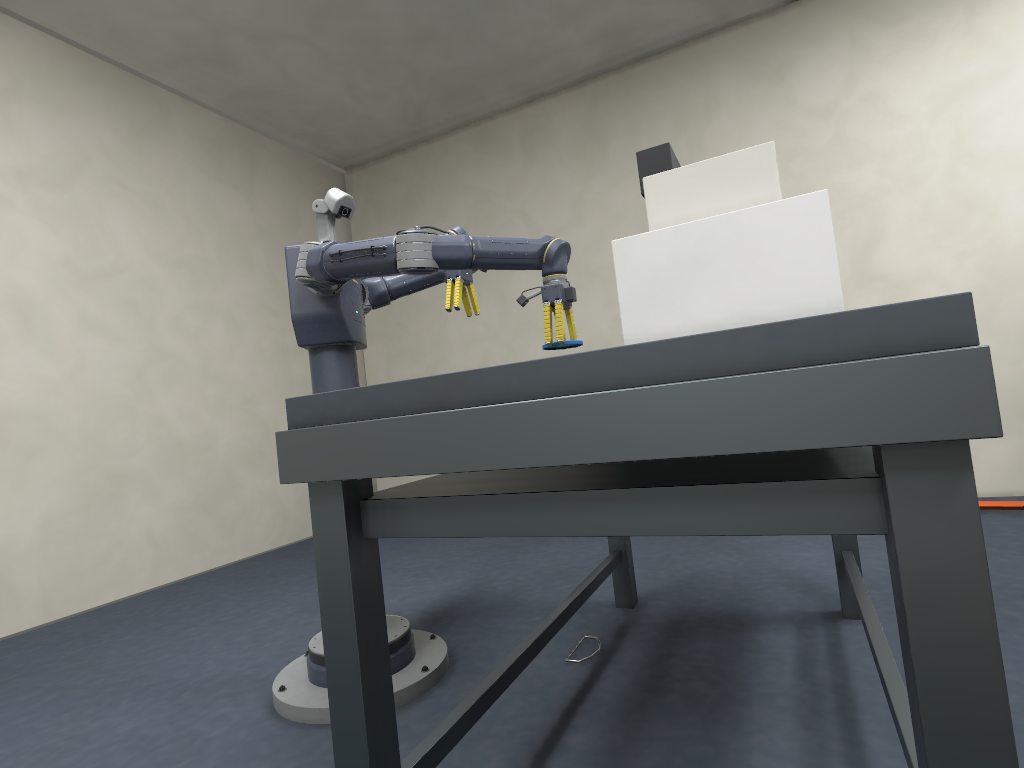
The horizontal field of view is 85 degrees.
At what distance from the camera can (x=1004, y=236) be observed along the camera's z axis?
10.410 feet

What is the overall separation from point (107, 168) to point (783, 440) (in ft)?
13.555

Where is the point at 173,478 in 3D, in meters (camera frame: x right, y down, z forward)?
(-2.105, 0.588, 3.507)

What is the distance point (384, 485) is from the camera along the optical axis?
507.8 centimetres

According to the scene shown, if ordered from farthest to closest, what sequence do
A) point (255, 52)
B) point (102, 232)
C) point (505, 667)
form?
point (255, 52), point (102, 232), point (505, 667)

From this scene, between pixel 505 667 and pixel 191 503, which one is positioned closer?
pixel 505 667

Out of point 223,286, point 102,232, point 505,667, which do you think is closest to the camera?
point 505,667

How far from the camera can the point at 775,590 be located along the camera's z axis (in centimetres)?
215.1

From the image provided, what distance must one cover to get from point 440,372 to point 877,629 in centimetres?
389.0

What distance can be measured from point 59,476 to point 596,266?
3.530m

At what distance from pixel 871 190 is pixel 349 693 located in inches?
154.74

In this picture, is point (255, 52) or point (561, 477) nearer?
point (561, 477)

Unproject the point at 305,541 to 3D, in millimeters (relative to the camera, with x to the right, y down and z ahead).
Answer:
(-1552, 1183, 4238)

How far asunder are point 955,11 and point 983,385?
13.551 feet

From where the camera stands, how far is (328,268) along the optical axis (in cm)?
150.4

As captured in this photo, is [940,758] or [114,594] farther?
[114,594]

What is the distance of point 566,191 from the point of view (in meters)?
4.308

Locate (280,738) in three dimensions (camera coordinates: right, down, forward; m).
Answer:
(-0.613, 0.939, 1.495)

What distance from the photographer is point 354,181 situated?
5.211 metres

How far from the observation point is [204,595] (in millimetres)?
3024

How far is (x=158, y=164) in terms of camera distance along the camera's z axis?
12.055 ft

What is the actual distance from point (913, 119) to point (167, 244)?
4682mm

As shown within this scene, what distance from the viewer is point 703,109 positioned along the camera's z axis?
12.702 ft
